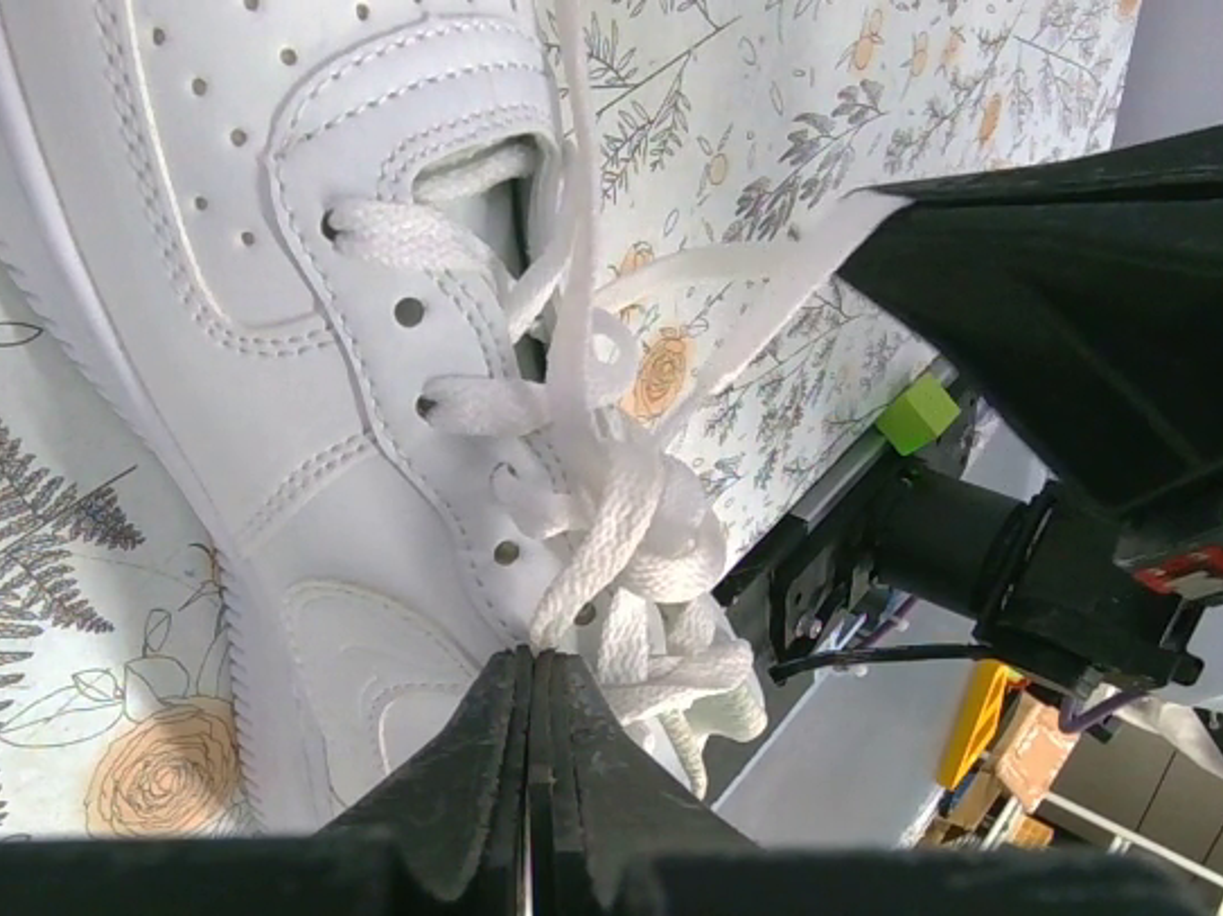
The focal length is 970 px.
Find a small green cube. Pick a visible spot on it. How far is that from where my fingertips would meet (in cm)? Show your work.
Where the fingertips would meet: at (543, 674), depth ~ 14.9 cm
Small green cube: at (921, 411), depth ~ 46.7 cm
Ahead = object depth - fingertip depth = 46.7 - 14.9 = 31.8 cm
Right of the fingertips ~ 17.8 cm
Down from the fingertips ~ -8.6 cm
Total distance = sqrt(ahead**2 + right**2 + down**2) = sqrt(31.8**2 + 17.8**2 + (-8.6)**2) = 37.4 cm
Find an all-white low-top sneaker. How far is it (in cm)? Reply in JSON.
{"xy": [283, 190], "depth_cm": 12.1}
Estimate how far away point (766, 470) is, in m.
0.400
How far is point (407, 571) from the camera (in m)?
0.145
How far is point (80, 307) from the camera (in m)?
0.135
